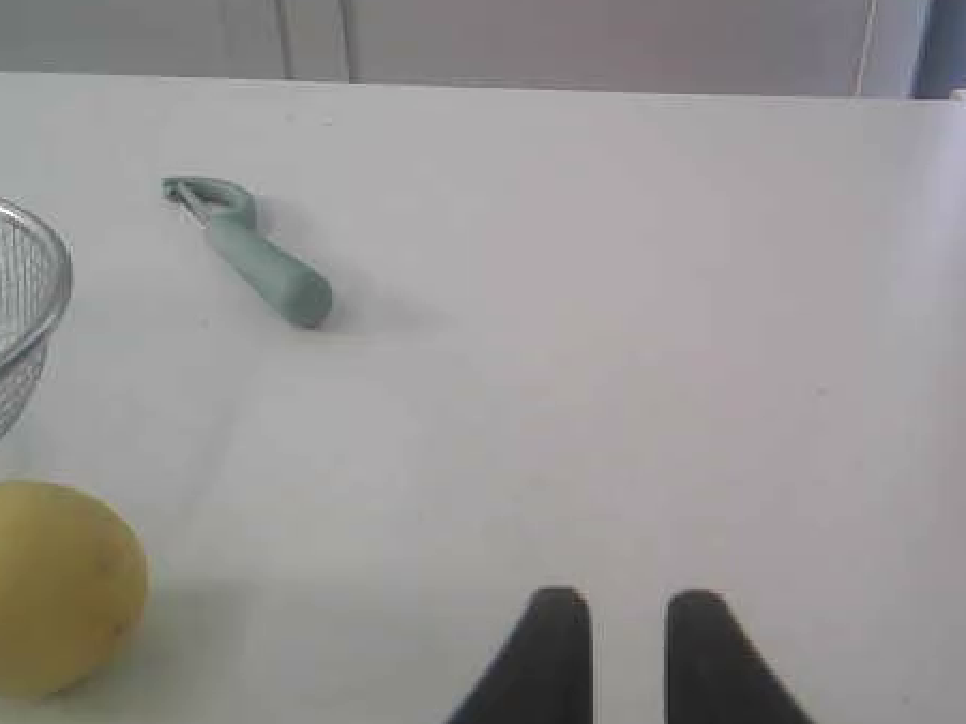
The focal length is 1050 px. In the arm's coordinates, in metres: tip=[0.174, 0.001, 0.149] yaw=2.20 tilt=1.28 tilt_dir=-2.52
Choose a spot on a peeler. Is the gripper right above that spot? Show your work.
Peeler: pixel (251, 247)
Spot straight below the gripper: below the picture
Offset right in the picture ~ -0.159 m
Offset up in the picture ~ 0.346 m
Picture right, in the arm's axes = (cos(yaw), sin(yaw)) = (cos(2.20), sin(2.20)) = (-0.589, 0.808)
Picture up, in the arm's axes = (-sin(yaw), cos(yaw)) = (-0.808, -0.589)
Move = offset right * picture right + offset up * picture up = -0.159 * (-0.589, 0.808) + 0.346 * (-0.808, -0.589) = (-0.186, -0.332) m
Target = tip + move = (0.174, 0.001) + (-0.186, -0.332) = (-0.012, -0.331) m
Distance to move = sqrt((-0.186)**2 + (-0.332)**2) = 0.381 m
Lined up (within 0.02 m)? 0.381 >= 0.02, so no
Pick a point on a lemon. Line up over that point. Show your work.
Lemon: pixel (35, 587)
Spot straight below the gripper: below the picture
Offset right in the picture ~ -0.148 m
Offset up in the picture ~ 0.118 m
Picture right, in the arm's axes = (cos(yaw), sin(yaw)) = (cos(2.20), sin(2.20)) = (-0.589, 0.808)
Picture up, in the arm's axes = (-sin(yaw), cos(yaw)) = (-0.808, -0.589)
Move = offset right * picture right + offset up * picture up = -0.148 * (-0.589, 0.808) + 0.118 * (-0.808, -0.589) = (-0.008, -0.189) m
Target = tip + move = (0.174, 0.001) + (-0.008, -0.189) = (0.166, -0.188) m
Distance to move = sqrt((-0.008)**2 + (-0.189)**2) = 0.189 m
Lined up to begin with (within 0.02 m)? 0.189 >= 0.02, so no
